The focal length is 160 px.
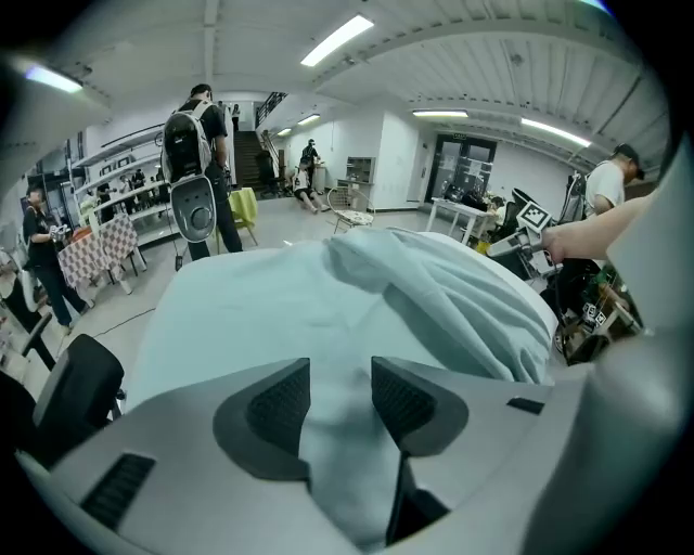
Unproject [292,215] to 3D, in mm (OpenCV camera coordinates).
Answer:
(-1051, -1286, 3151)

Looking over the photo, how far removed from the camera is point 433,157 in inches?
164.27

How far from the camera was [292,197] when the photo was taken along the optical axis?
3.53m

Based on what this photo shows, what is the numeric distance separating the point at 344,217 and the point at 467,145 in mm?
5291

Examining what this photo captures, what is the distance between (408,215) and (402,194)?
0.66 m

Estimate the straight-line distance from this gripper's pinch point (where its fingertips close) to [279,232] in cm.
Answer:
261.1

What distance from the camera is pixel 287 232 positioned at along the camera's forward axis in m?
2.41

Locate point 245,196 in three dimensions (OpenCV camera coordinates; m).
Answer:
(-1.061, -0.881, 1.513)

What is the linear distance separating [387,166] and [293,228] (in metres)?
2.76

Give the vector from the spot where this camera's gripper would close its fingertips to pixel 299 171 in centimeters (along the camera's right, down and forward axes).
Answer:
(-105.4, -259.7, 334.0)

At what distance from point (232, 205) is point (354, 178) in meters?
3.27

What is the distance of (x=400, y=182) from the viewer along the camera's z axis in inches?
154.43

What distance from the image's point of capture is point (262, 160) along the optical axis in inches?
125.07

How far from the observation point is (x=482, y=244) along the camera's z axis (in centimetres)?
237.5

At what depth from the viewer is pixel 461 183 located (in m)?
3.94

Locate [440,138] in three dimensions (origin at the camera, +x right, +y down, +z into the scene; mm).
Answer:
(3093, -4453, 3792)

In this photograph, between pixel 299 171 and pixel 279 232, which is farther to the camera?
pixel 299 171

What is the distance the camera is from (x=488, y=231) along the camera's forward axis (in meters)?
2.37

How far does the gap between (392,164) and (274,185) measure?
9.751ft

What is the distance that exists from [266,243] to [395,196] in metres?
3.62

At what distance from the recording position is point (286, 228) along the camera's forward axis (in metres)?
2.56
